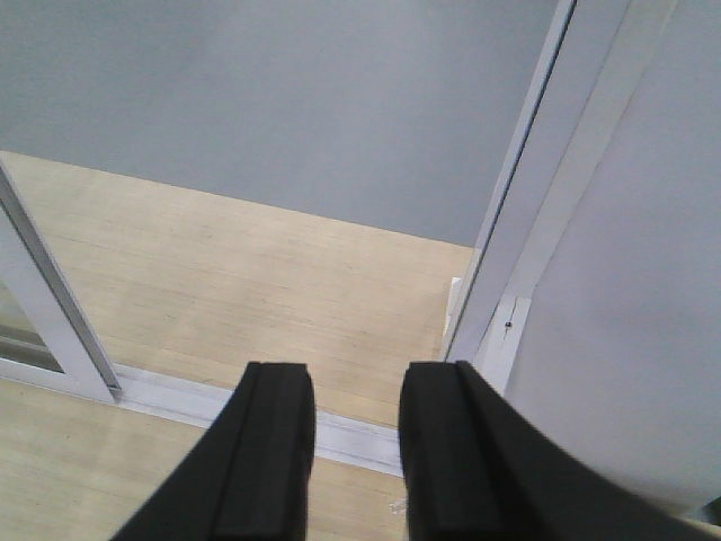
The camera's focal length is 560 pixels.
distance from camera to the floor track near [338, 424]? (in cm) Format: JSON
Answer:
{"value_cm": 106.7}
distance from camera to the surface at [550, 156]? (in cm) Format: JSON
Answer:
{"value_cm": 45.8}
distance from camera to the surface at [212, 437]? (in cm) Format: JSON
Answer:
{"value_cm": 9.1}
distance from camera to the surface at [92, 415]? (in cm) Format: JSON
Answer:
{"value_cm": 104.5}
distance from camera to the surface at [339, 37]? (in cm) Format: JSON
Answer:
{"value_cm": 210.4}
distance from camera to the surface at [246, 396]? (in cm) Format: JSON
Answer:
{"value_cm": 10.2}
